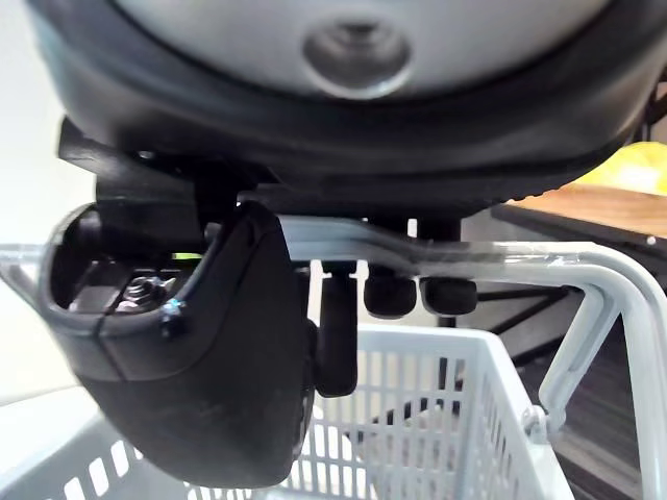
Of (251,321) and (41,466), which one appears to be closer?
(251,321)

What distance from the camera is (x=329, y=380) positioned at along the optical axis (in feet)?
0.40

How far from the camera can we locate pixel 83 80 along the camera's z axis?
4.5 cm

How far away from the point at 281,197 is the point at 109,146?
0.04 metres

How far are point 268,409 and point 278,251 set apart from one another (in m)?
0.04

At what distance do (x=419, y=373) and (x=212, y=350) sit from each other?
254 millimetres

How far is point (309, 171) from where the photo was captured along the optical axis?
0.06 m

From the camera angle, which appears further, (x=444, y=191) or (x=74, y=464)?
(x=74, y=464)

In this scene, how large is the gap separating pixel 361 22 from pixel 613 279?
4.64 inches

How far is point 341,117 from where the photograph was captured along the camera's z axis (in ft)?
0.16

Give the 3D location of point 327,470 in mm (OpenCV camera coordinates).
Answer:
(-10, 187, 273)

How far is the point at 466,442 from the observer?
10.57 inches

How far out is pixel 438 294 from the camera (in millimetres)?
127

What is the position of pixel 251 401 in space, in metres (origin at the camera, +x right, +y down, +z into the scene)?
(-0.019, 0.032, 0.068)

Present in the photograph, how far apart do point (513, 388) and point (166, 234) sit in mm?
237

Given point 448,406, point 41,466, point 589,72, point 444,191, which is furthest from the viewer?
point 448,406

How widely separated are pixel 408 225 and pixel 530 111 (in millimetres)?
69

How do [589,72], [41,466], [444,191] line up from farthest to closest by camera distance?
1. [41,466]
2. [444,191]
3. [589,72]

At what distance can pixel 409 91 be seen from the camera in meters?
0.05

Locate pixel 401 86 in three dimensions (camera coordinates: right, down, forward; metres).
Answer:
(0.009, -0.025, 0.046)

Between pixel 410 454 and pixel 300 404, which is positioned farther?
pixel 410 454

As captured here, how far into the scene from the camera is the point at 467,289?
0.13 m

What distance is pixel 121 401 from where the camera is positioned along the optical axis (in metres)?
0.06
